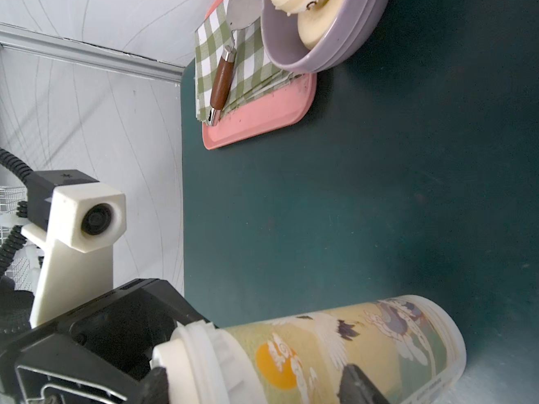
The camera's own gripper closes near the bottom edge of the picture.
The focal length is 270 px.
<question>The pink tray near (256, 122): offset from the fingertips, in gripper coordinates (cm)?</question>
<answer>The fingertips will meet the pink tray near (256, 122) after a gripper-frame move of 1.4 centimetres to the right, 4.2 centimetres up and 33.7 centimetres forward.</answer>
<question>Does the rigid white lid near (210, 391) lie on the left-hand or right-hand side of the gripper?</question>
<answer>Left, judging by the image.</answer>
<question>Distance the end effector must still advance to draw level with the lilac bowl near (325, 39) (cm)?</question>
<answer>Around 17.7 centimetres to go.</answer>
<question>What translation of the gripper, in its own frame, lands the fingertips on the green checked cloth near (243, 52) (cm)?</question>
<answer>The gripper should go 0.5 centimetres to the left, 12.4 centimetres up and 39.6 centimetres forward.</answer>
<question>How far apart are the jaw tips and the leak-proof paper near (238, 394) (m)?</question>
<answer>roughly 0.004 metres</answer>
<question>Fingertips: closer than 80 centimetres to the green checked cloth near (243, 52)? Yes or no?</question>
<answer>Yes</answer>
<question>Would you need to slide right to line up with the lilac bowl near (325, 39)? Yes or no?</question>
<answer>Yes</answer>
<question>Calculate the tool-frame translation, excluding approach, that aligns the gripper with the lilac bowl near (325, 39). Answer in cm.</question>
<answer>The in-plane displacement from the gripper axis to the lilac bowl near (325, 39) amounts to 5.8 centimetres to the right and 11.5 centimetres up.</answer>
